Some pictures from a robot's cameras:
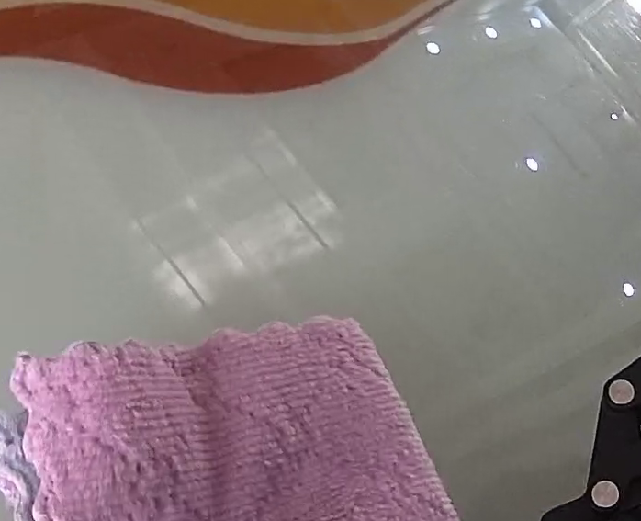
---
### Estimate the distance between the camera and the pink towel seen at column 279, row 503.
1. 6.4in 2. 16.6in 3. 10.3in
1

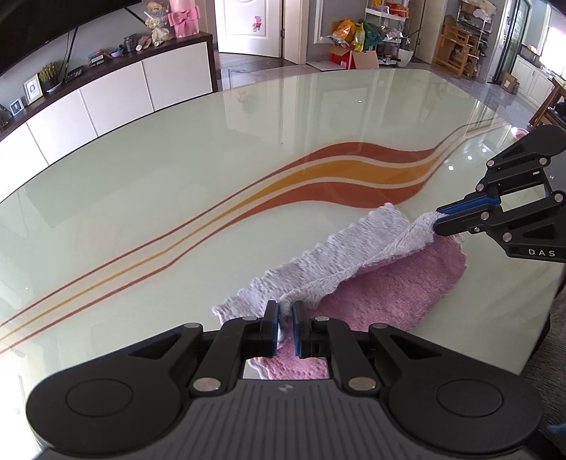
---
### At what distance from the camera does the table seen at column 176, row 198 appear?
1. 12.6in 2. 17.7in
1

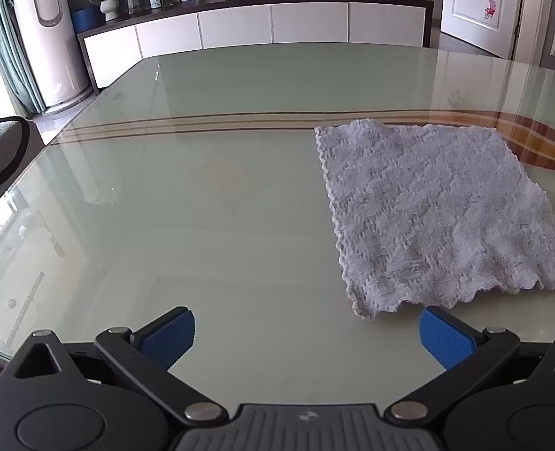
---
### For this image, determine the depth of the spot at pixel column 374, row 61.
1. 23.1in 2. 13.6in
1

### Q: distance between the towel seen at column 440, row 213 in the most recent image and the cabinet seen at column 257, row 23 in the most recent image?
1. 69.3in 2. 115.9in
1

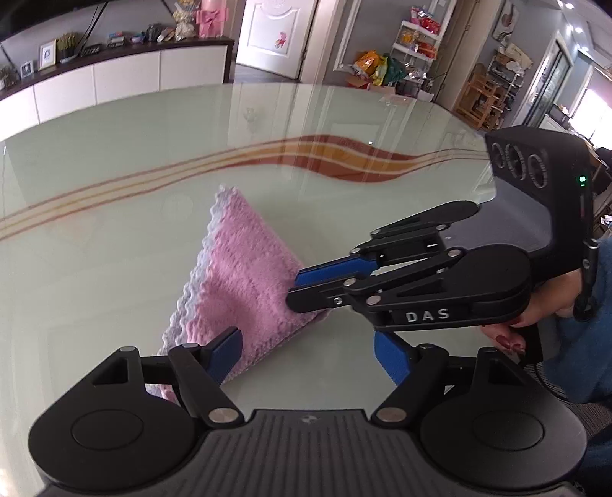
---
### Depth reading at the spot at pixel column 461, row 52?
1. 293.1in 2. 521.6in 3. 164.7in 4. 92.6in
4

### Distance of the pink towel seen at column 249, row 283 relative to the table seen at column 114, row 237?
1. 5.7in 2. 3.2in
1

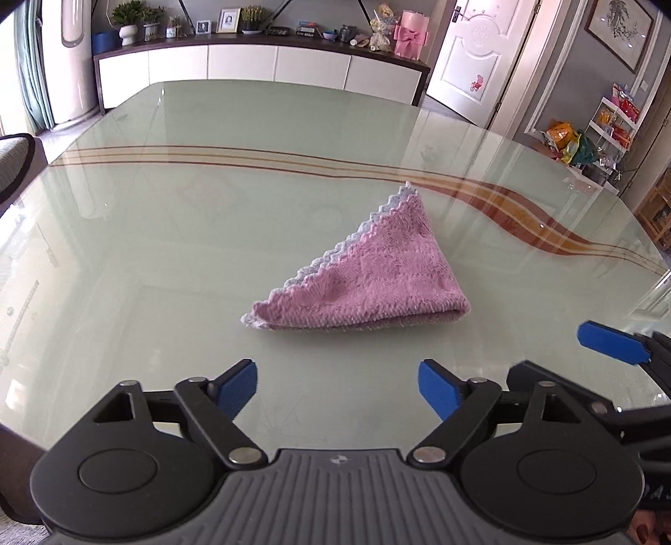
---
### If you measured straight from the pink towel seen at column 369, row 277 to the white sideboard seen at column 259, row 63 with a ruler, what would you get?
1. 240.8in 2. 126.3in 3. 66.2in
3

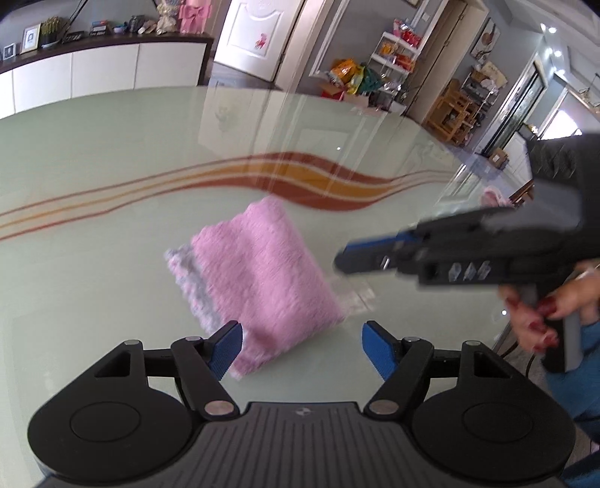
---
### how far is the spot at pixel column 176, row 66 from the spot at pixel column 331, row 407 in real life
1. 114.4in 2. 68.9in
2

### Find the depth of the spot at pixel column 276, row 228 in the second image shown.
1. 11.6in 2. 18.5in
1

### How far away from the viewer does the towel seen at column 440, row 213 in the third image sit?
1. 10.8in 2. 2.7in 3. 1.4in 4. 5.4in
1

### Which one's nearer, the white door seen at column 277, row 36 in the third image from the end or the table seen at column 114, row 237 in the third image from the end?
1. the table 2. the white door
1

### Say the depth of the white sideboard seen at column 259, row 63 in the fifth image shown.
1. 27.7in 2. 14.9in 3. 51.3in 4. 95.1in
3

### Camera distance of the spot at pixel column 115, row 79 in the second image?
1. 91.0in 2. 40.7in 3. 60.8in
2

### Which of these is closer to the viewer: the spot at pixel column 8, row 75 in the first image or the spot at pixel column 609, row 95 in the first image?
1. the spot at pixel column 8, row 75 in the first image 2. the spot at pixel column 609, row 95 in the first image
1

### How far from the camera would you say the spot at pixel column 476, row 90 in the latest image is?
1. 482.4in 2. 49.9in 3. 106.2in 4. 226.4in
3

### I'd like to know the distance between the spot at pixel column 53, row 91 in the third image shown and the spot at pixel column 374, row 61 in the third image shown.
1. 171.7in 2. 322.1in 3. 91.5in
3

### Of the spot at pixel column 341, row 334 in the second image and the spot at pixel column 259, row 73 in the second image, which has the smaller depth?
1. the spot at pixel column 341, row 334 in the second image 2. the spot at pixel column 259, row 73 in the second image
1

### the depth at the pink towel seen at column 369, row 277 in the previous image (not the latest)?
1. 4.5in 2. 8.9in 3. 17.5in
2

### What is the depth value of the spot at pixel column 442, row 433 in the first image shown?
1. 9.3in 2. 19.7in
1

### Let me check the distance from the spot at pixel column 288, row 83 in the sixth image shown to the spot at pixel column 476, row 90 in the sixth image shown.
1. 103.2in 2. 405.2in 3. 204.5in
1

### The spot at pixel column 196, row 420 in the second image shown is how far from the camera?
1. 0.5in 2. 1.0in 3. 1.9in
3

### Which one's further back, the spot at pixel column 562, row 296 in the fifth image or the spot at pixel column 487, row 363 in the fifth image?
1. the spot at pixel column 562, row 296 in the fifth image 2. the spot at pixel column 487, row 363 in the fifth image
1

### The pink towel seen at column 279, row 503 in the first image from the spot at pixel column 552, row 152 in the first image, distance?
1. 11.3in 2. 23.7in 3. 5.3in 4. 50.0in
1

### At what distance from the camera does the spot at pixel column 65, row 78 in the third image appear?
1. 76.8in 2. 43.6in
1

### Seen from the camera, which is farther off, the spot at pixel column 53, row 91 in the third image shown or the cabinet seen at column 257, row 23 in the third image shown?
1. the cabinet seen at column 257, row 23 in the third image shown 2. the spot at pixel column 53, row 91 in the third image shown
2

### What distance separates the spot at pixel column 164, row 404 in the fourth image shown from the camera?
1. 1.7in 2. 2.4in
2

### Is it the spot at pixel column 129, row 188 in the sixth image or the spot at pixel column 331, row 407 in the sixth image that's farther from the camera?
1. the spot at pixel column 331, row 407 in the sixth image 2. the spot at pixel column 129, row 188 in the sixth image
2

